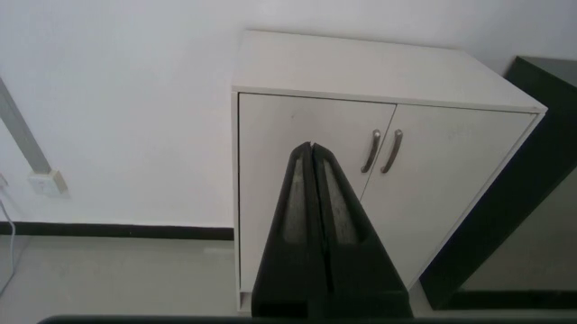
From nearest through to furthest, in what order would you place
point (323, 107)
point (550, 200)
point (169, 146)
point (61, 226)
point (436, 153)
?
point (323, 107), point (436, 153), point (550, 200), point (169, 146), point (61, 226)

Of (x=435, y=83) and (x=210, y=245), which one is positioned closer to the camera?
(x=435, y=83)

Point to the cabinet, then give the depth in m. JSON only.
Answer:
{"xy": [361, 63], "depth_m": 0.518}

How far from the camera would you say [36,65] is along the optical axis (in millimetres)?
640

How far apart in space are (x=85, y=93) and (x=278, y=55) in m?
0.49

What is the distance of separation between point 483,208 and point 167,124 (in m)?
0.83

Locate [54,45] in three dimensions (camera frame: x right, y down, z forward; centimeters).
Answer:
(-48.7, -25.2, 61.5)

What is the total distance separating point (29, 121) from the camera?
0.72m

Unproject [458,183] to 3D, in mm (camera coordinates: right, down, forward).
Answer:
(328, 34, 559)

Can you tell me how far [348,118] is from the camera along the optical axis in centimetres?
44.4

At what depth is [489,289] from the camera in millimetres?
884

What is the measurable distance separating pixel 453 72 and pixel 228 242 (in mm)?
845

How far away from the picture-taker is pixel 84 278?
0.92 m

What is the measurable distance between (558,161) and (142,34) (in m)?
0.87

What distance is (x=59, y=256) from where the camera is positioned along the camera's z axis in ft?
3.14

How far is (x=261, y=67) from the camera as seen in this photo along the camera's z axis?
1.494ft

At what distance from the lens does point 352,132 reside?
0.46 m
